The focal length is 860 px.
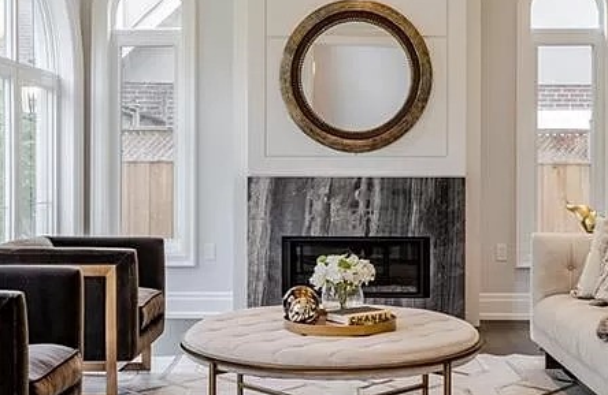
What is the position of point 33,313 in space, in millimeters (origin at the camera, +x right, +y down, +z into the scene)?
(-1106, 475, 3611)

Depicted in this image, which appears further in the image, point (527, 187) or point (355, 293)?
point (527, 187)

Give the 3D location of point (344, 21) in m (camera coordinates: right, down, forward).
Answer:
(0.28, -1.22, 5.84)

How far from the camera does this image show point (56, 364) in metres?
3.12

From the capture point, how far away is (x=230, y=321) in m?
3.61

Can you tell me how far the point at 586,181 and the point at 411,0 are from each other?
195 cm

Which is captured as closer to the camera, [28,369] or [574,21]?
[28,369]

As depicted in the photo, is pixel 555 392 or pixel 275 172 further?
pixel 275 172

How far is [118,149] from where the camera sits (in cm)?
670

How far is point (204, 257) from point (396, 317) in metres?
3.20

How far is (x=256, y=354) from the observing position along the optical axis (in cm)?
309

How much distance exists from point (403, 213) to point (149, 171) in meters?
2.08

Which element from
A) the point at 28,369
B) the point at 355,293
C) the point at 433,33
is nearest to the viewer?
the point at 28,369

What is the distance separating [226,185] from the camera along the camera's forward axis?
261 inches

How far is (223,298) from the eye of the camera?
667 cm

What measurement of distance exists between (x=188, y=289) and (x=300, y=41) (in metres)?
2.14

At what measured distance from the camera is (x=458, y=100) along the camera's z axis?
584cm

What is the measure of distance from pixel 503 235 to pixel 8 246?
3594 mm

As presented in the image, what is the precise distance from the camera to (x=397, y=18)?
19.0 ft

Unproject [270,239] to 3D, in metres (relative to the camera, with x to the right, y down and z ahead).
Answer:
(-0.22, 0.29, 5.93)

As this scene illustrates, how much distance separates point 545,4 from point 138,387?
4103 mm

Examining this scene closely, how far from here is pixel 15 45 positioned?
5.55m

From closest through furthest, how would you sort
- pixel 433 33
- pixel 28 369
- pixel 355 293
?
pixel 28 369, pixel 355 293, pixel 433 33
